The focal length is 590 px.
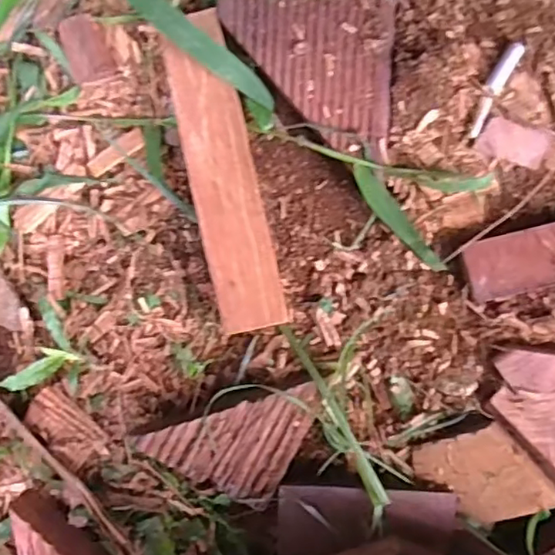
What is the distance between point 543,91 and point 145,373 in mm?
251

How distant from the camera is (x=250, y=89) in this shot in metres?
0.294

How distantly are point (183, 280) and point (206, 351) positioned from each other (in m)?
0.038

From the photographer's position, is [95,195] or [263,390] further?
[95,195]

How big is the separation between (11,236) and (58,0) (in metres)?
0.124

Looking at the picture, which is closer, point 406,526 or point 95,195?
point 406,526

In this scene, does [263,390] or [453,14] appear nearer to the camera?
[263,390]

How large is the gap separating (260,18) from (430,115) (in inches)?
3.86

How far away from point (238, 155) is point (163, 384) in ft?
0.393

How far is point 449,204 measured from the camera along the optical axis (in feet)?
1.008

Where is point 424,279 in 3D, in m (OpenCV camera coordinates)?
(0.076, 0.001, 0.307)

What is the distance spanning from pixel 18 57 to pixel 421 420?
11.07 inches

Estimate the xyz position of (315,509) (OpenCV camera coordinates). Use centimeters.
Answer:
(1.8, 10.7, 27.5)

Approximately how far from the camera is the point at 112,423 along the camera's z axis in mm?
299

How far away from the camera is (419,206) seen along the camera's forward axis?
1.005ft

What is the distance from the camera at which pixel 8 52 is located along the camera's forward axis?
1.036 ft

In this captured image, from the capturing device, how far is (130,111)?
1.048ft

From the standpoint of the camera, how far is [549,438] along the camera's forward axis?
0.280 m

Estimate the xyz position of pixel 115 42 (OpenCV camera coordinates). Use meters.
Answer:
(-0.082, -0.119, 0.300)

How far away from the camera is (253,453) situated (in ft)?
0.912

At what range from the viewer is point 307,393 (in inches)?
11.10
